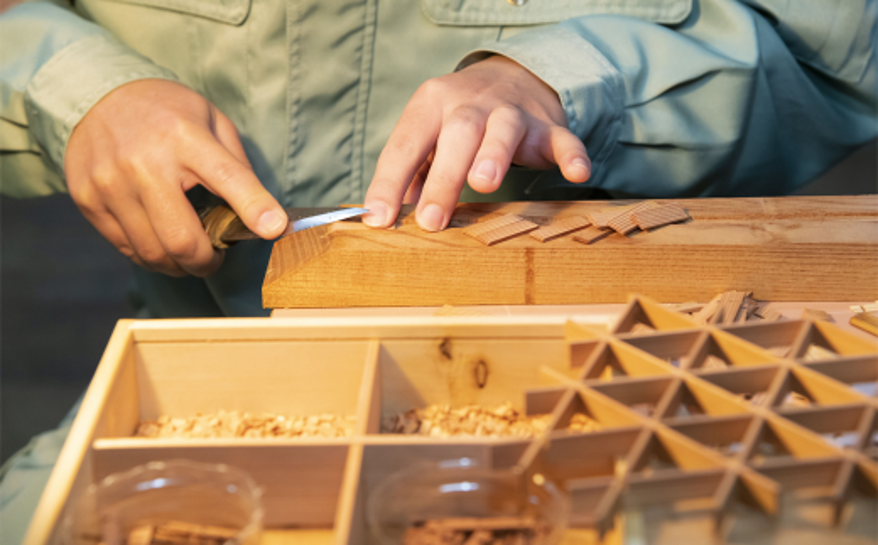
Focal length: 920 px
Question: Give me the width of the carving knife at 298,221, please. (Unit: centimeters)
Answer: around 1.9 cm

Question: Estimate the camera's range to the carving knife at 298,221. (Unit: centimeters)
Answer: around 60.6 cm

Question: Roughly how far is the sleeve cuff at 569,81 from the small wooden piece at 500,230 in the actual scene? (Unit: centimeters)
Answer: around 15.0 cm

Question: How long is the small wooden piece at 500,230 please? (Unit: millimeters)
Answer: around 46 mm

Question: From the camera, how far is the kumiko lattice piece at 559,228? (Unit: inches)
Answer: around 22.9 in

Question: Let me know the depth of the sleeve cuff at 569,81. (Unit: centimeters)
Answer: around 66.3 cm

